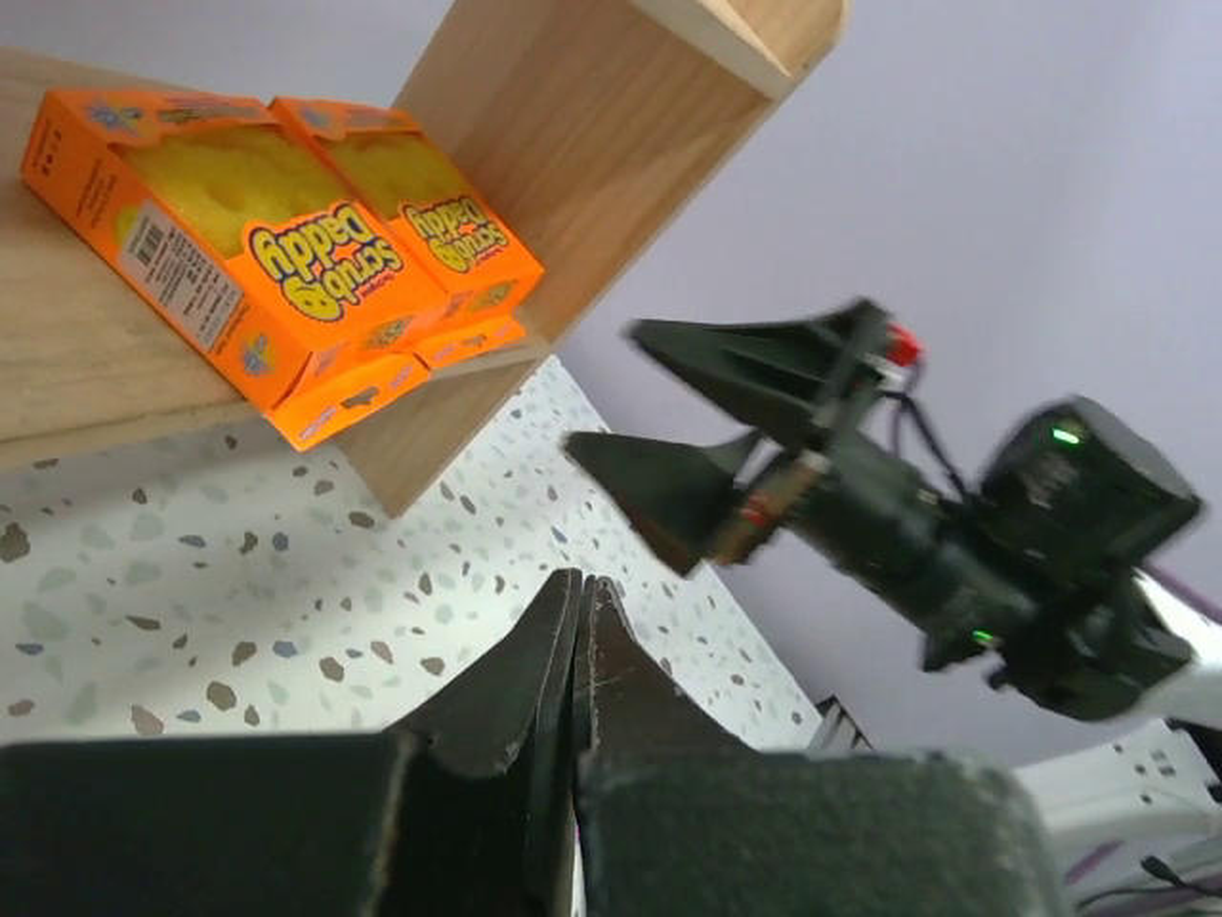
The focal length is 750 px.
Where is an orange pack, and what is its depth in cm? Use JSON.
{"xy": [239, 237], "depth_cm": 28.9}
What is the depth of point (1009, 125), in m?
0.689
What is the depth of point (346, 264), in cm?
32.5
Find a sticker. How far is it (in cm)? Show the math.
Location: (172, 268)
Edges: (131, 229), (225, 324)
Apparent span = sqrt((225 - 131)^2 + (324 - 229)^2) = 134 px
Real span ≈ 5.0 cm
Distance = focal length * real span / apparent span = 750 * 5.0 / 134 = 28.0 cm
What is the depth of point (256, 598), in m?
0.482
